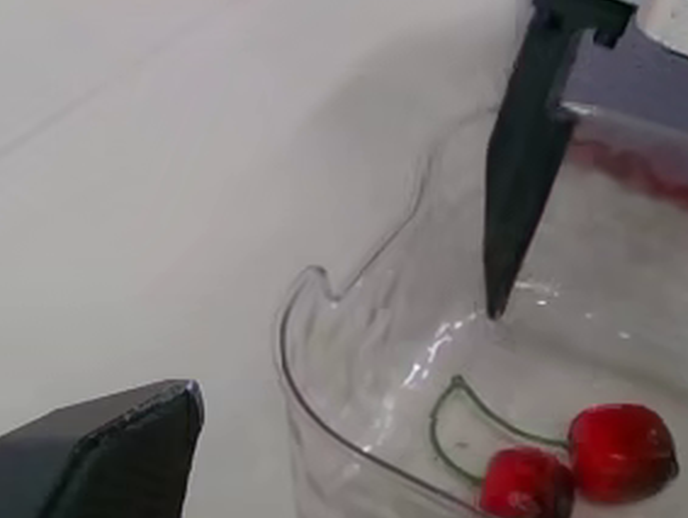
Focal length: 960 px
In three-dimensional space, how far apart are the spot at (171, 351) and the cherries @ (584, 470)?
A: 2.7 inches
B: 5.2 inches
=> B
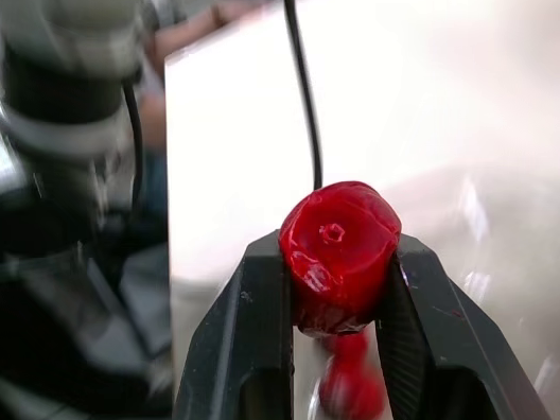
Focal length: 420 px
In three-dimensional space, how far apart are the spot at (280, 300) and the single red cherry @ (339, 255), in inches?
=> 0.6 inches
